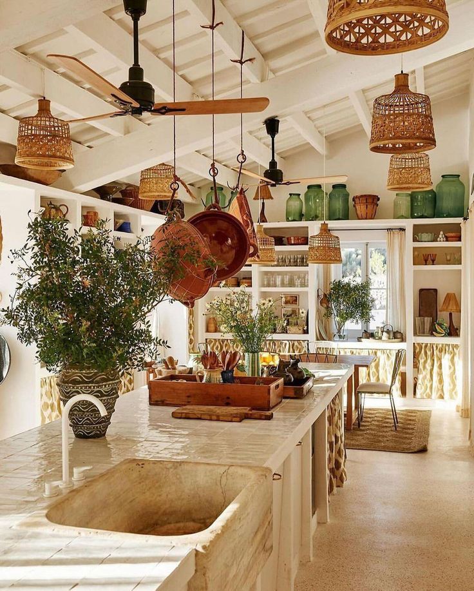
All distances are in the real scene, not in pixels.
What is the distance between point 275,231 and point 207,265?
7.30m

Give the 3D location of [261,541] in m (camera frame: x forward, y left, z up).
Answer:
(2.26, -0.09, -0.85)

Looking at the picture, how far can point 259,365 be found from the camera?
14.6 ft

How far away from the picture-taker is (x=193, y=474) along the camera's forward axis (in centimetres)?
251

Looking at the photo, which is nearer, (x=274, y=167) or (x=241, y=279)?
(x=274, y=167)

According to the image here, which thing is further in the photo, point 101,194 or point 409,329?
point 409,329

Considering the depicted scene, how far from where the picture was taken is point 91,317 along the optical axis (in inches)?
110

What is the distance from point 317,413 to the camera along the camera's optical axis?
378cm

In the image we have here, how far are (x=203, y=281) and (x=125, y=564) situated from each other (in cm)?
190

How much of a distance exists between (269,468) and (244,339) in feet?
6.49

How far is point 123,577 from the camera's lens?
59.4 inches

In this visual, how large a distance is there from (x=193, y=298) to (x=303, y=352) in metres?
6.56

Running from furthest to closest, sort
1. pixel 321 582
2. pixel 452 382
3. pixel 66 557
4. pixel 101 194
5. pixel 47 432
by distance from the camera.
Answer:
1. pixel 452 382
2. pixel 101 194
3. pixel 321 582
4. pixel 47 432
5. pixel 66 557

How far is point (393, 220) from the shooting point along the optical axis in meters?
9.34

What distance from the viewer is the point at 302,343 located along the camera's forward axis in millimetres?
9781

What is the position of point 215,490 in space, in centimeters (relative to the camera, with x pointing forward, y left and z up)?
(248, 8, -74)

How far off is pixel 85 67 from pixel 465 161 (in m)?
7.74

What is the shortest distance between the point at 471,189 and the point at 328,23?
6.28 m

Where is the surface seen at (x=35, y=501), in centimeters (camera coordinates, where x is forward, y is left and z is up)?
(212, 66, -67)

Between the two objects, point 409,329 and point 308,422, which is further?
point 409,329

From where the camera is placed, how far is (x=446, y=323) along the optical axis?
9492 mm

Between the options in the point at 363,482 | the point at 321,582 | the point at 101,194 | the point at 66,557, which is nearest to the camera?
the point at 66,557

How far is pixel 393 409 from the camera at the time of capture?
765 cm
